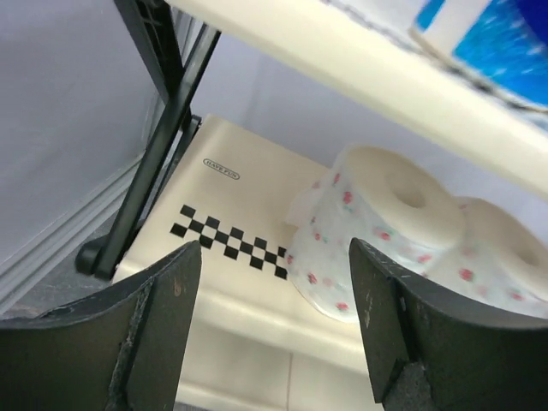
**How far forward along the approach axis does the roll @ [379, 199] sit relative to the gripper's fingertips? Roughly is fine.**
73 millimetres

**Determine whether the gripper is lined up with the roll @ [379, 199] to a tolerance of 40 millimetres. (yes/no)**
no

